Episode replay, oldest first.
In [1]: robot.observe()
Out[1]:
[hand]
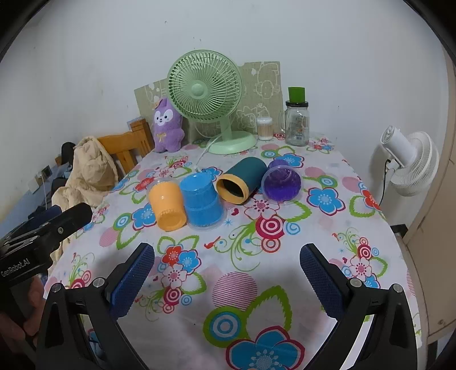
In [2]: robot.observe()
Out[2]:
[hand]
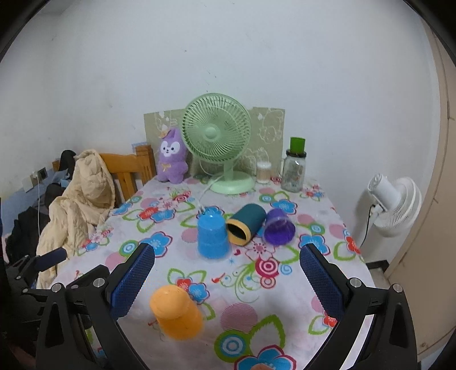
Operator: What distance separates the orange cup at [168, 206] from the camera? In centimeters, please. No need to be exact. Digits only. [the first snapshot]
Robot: 29
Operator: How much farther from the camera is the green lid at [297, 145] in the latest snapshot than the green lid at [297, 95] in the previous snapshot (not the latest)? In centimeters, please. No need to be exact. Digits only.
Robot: 10
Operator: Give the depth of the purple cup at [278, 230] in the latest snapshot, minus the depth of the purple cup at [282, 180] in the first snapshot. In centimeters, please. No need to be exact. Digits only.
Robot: 6
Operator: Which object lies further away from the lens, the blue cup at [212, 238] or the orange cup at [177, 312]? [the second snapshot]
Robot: blue cup
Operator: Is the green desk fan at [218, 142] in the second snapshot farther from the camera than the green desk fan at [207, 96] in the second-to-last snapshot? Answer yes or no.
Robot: Yes
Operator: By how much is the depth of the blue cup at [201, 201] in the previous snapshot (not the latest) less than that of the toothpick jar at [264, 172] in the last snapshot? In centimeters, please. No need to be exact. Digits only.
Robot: 37
